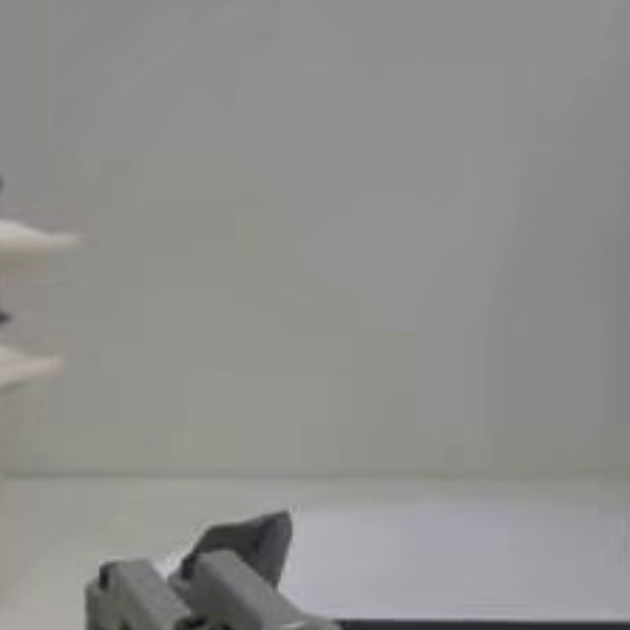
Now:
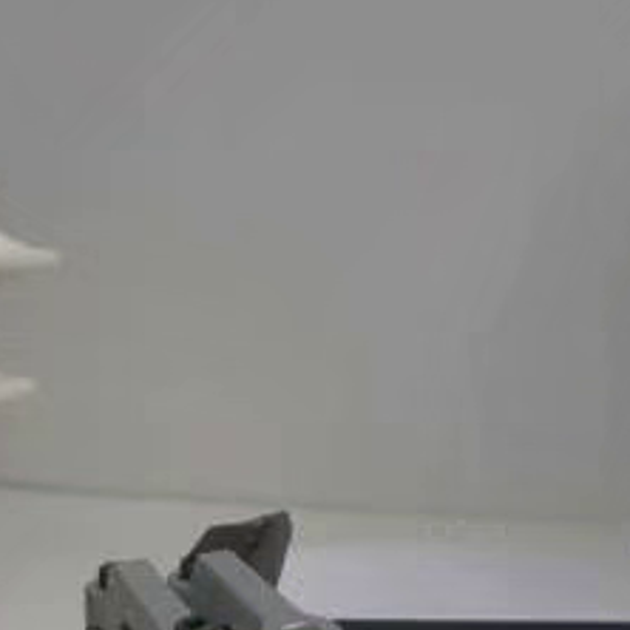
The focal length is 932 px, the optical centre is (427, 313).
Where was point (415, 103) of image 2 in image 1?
[402, 78]
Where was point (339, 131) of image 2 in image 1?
[329, 110]
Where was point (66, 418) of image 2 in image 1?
[80, 404]
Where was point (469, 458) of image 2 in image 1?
[473, 421]
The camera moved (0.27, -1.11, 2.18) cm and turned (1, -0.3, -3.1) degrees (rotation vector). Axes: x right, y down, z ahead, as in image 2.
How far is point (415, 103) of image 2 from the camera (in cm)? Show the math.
Same point in image 1: (402, 78)
Lens distortion: small
Without the rotation = (402, 78) rotated by (-1, 0.3, 3.1) degrees = (419, 94)
Shift in y = 94 − 103 = -9 px, too small to triangulate
Depth ≈ 70.6 cm
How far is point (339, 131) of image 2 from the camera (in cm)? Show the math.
Same point in image 1: (329, 110)
Lens distortion: small
Without the rotation = (329, 110) rotated by (-1, 0.3, 3.1) degrees = (345, 122)
Shift in y = 122 − 131 = -9 px, too small to triangulate
Depth ≈ 70.6 cm
